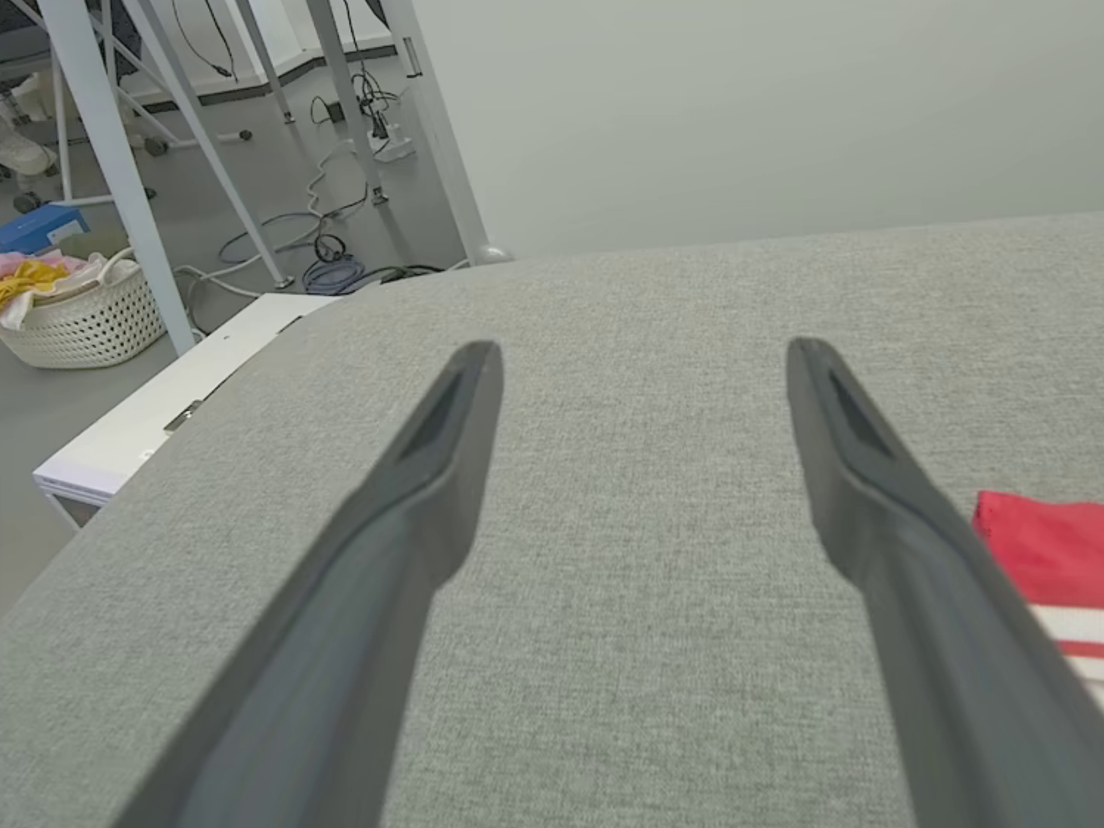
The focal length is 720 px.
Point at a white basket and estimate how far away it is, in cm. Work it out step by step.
Pixel: (87, 329)
Edges: (69, 297), (90, 368)
Apparent size = √((90 − 69)² + (368 − 297)²) = 74 px
Physical size ≈ 12.7 cm
Depth = focal length × physical size ÷ apparent size = 720 × 12.7 ÷ 74 = 123.6 cm
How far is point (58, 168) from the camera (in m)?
2.226
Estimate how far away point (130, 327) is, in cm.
119.8
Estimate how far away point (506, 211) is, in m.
0.722
